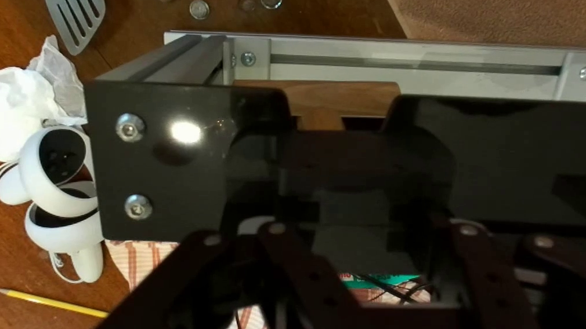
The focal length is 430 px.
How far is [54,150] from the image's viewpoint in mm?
423

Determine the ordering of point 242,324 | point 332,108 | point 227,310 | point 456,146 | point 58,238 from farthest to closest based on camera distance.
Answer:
point 242,324 → point 58,238 → point 332,108 → point 456,146 → point 227,310

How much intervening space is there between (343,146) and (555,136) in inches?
3.95

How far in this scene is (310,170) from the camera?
0.15m

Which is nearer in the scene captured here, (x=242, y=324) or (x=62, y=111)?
(x=62, y=111)

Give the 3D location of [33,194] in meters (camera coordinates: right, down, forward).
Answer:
(-0.242, 0.028, 0.383)

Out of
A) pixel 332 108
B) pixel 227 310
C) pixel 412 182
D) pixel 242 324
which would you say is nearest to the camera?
pixel 227 310

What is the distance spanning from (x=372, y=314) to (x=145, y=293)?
1.98 inches

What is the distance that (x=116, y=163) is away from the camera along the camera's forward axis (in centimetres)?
19.1

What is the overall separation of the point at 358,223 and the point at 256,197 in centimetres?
4.8

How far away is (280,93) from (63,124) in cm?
34.1

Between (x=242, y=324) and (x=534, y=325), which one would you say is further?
(x=242, y=324)

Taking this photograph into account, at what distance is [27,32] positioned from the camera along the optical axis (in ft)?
1.36

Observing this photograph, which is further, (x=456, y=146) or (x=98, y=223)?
(x=98, y=223)

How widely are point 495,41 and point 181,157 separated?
371 mm

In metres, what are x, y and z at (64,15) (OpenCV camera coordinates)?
(-0.219, -0.143, 0.396)

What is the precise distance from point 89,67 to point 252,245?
388 millimetres

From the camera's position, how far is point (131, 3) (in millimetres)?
411

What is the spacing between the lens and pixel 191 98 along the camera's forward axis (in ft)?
0.60

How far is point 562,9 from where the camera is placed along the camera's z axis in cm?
42.7

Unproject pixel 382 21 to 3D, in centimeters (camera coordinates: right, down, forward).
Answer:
(8.8, -14.1, 42.7)

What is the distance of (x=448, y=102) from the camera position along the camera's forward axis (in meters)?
0.19

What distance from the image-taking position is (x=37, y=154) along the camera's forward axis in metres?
0.38
